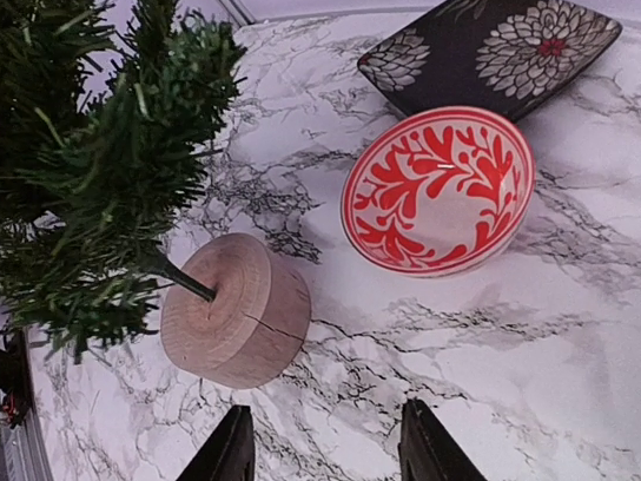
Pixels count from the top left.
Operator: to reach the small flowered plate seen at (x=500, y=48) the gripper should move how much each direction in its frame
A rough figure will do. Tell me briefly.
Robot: 160 millimetres right, 83 millimetres up and 294 millimetres forward, gripper frame.
